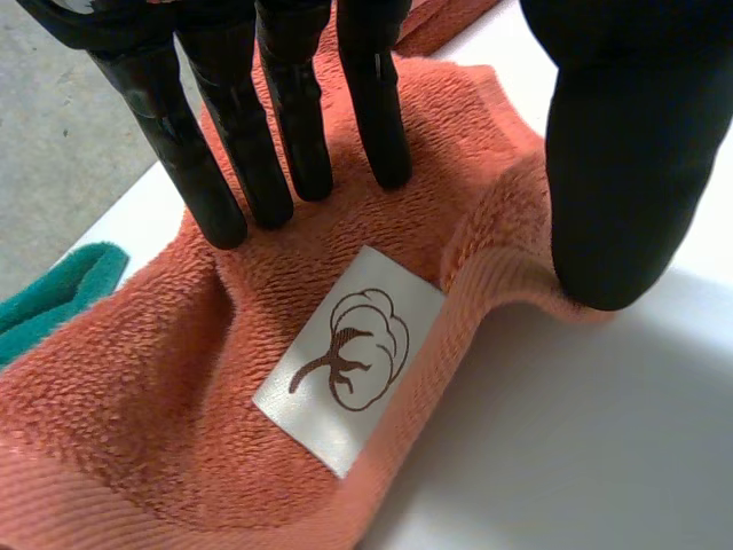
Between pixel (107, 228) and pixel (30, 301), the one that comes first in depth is pixel (30, 301).
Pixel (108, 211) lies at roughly 623mm from the camera.
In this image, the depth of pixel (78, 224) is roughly 615mm.
